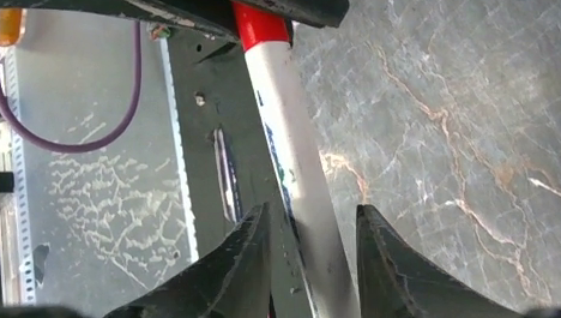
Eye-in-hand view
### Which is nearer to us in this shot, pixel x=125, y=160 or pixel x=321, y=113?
Pixel x=321, y=113.

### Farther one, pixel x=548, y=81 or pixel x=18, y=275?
Pixel x=18, y=275 sits farther back.

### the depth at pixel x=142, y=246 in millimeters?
Roughly 484 millimeters from the viewpoint.

